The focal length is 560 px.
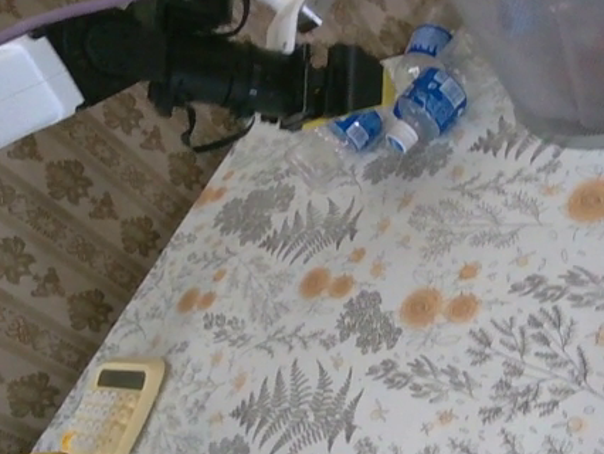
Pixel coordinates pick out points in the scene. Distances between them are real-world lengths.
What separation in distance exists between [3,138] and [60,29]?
0.083 m

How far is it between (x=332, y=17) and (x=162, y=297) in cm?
46.9

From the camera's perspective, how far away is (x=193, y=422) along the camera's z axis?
1.913ft

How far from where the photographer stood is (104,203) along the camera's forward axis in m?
0.886

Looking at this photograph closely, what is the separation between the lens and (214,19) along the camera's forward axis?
445 millimetres

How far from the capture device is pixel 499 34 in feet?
1.443

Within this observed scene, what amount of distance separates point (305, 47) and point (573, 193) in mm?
262

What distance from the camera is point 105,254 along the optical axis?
2.903ft

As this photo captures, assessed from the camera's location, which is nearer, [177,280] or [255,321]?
[255,321]

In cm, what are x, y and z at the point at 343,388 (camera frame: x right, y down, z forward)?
(3.7, 14.4, 48.7)

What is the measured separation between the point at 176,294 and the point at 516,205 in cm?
47.4

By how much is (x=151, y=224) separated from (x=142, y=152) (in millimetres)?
118

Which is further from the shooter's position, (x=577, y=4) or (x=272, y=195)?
(x=272, y=195)

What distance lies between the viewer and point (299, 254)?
653 mm

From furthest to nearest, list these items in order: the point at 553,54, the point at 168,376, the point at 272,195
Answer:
the point at 272,195
the point at 168,376
the point at 553,54

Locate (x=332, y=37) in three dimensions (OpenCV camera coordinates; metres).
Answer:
(0.047, -0.285, 0.854)

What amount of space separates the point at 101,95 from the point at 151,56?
0.046 meters

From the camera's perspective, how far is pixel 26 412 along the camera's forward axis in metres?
0.799

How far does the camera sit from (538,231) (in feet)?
1.514

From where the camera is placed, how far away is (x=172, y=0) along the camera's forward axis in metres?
0.424

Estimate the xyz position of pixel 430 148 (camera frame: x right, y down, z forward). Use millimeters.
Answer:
(146, -89, 626)

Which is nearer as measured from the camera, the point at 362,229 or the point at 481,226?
the point at 481,226

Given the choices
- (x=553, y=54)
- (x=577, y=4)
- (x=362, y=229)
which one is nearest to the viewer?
(x=577, y=4)
